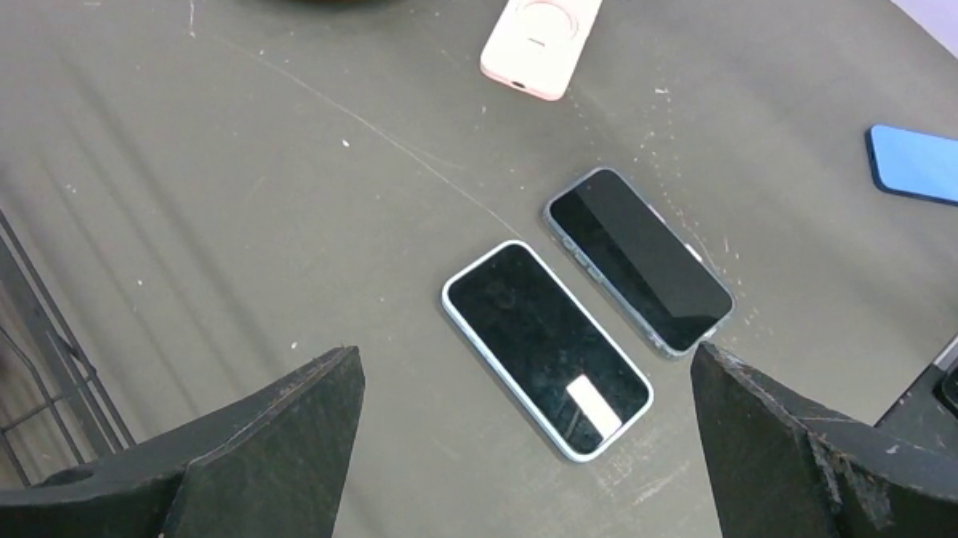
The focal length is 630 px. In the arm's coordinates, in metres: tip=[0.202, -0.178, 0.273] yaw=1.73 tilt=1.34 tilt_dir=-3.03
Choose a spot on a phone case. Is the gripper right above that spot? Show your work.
Phone case: pixel (539, 36)
Going straight down, the gripper lands at: (452, 503)
Gap right in the image ≈ 0.053 m
Gap up in the image ≈ 0.377 m
Image right, in the arm's axes = (cos(yaw), sin(yaw)) = (cos(1.73), sin(1.73)) = (-0.159, 0.987)
Image up, in the arm's axes = (-sin(yaw), cos(yaw)) = (-0.987, -0.159)
Move = gap right * image right + gap up * image up = 0.053 * (-0.159, 0.987) + 0.377 * (-0.987, -0.159) = (-0.381, -0.008) m
Goal = tip + move = (0.202, -0.178) + (-0.381, -0.008) = (-0.179, -0.186) m
Distance to move = sqrt((-0.381)^2 + (-0.008)^2) = 0.381 m
Lined up (within 0.02 m)? 0.381 >= 0.02, so no
